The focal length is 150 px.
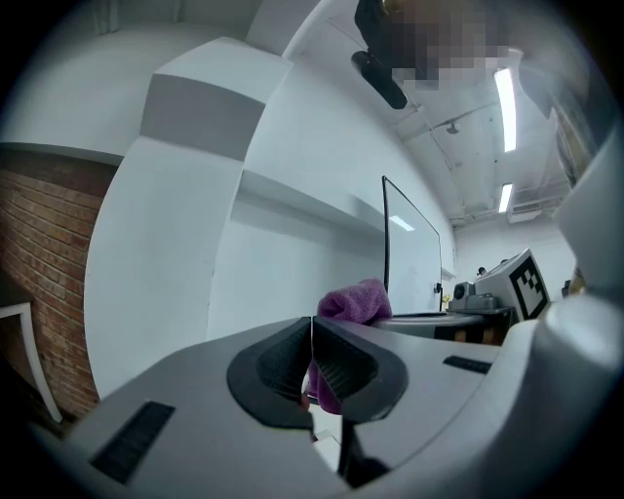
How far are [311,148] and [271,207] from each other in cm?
35.4

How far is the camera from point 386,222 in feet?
2.154

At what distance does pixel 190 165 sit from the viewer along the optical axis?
0.335 m

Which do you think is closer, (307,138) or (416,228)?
(307,138)

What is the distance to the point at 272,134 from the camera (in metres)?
0.532

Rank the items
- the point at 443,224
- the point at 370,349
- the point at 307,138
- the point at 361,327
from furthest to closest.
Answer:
the point at 443,224, the point at 307,138, the point at 361,327, the point at 370,349

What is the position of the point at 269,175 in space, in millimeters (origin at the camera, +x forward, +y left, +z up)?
(504, 153, 265)

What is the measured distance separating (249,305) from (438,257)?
163.4 cm

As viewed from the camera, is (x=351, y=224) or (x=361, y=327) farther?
(x=351, y=224)

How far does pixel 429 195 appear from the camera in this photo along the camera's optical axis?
6.560ft

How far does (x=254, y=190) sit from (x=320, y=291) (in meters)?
0.586

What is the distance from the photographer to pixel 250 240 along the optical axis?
1.945 ft

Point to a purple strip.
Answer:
(322, 385)

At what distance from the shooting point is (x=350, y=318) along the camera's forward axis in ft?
0.358

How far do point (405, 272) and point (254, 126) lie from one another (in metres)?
0.915

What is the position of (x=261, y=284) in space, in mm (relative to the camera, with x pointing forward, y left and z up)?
(597, 209, -158)

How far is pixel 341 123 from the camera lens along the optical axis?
2.806 ft

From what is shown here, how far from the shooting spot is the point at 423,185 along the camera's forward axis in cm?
186.2
